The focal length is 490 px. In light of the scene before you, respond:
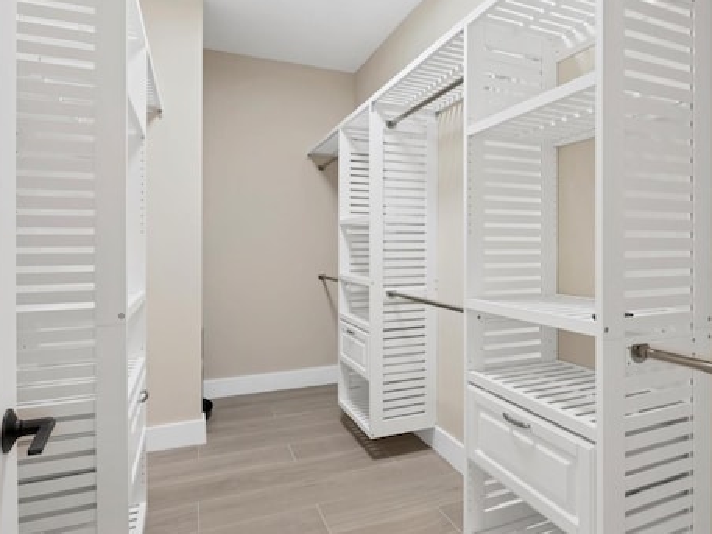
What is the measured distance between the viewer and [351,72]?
4.07m

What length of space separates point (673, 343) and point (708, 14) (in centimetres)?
87

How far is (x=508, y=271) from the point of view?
179cm

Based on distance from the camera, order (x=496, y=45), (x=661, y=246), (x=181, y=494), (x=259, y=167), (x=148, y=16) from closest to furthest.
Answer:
(x=661, y=246) → (x=496, y=45) → (x=181, y=494) → (x=148, y=16) → (x=259, y=167)

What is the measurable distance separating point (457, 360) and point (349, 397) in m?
0.92

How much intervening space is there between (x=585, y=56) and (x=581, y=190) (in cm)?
47

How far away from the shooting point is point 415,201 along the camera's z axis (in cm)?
266

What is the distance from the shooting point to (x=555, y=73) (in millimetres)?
1759

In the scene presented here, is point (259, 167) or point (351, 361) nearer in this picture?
point (351, 361)

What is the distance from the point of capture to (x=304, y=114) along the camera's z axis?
3.98m

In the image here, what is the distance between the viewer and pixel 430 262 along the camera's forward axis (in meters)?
2.67

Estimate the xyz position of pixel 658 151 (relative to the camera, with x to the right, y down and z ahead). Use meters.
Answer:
(0.77, -0.29, 1.15)

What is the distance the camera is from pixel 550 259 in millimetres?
1836

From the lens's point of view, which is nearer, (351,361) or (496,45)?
(496,45)

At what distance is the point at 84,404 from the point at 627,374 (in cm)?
137

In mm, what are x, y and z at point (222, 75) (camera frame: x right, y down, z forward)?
(-997, -1451, 3736)

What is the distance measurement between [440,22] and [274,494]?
2.54 metres

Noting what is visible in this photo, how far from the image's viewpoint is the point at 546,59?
174 centimetres

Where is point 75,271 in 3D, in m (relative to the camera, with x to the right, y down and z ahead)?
(-0.70, 0.01, 1.31)

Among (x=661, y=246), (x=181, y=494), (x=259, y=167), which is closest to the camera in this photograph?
(x=661, y=246)

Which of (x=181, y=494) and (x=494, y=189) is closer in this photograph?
(x=494, y=189)

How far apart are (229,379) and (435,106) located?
2.52 metres

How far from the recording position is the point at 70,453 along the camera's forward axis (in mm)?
1342
